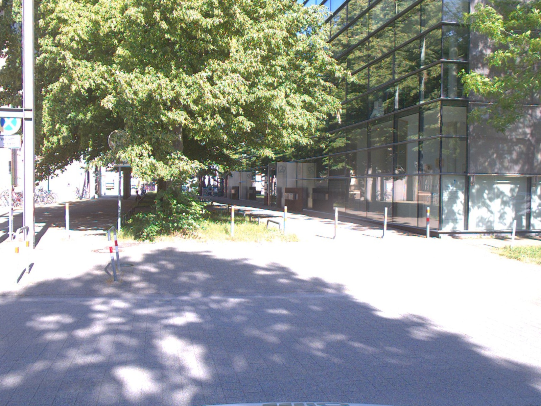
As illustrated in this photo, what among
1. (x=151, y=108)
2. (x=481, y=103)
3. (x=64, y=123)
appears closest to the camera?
(x=151, y=108)

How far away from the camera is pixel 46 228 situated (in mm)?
18789

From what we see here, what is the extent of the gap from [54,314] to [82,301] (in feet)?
3.64

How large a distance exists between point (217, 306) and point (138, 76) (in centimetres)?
593

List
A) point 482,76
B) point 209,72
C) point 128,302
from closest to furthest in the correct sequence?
1. point 128,302
2. point 209,72
3. point 482,76

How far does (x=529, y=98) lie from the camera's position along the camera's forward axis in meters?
16.9

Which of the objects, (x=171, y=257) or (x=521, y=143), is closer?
(x=171, y=257)

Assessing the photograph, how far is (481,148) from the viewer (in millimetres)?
16546

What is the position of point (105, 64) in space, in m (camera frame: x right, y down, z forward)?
(-3.98, -3.20, 13.21)

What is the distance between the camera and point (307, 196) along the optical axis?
33.7 metres

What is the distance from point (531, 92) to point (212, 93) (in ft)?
28.3

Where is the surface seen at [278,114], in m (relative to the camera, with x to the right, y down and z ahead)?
(0.22, -2.44, 15.81)

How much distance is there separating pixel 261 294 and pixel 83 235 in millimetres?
9059

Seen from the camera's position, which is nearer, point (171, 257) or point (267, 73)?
point (171, 257)

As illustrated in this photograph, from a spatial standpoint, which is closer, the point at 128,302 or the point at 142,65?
the point at 128,302

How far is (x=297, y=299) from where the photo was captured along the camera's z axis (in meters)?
8.40

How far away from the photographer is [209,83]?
44.3 feet

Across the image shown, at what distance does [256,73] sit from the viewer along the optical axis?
47.5ft

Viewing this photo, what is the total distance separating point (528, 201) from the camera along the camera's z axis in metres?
17.3

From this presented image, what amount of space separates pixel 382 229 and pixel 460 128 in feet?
16.1

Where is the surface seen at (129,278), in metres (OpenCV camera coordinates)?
(-2.50, 1.27, 9.72)

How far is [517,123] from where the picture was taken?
55.1ft

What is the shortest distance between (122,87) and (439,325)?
303 inches
